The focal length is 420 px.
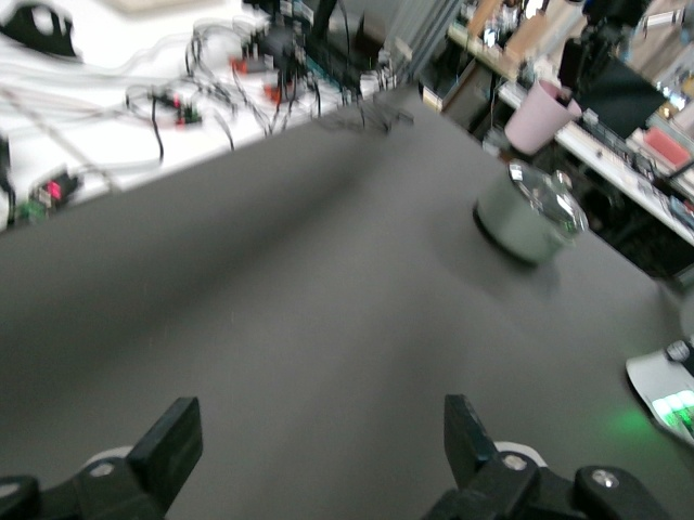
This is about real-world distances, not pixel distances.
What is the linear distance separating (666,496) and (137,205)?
3.215ft

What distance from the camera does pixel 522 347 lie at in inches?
31.55

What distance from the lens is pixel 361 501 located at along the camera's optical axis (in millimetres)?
467

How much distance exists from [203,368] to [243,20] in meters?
1.09

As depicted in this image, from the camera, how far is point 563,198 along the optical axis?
3.249 feet

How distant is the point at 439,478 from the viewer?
21.02 inches

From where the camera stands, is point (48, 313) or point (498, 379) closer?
point (48, 313)

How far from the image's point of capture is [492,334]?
783 mm

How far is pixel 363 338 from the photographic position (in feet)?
2.04

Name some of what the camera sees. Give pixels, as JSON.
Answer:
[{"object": "glass lid", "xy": [541, 193]}]

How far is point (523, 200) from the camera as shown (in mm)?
938

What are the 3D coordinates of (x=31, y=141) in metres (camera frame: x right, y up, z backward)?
(-0.437, 0.169, -0.571)

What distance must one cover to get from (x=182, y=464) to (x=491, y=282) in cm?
84.3

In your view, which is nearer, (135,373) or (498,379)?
(135,373)

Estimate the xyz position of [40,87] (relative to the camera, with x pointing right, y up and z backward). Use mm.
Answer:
(-480, 275, -646)

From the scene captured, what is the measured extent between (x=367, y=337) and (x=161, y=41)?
2.565 ft

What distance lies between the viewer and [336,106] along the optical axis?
108.6 centimetres
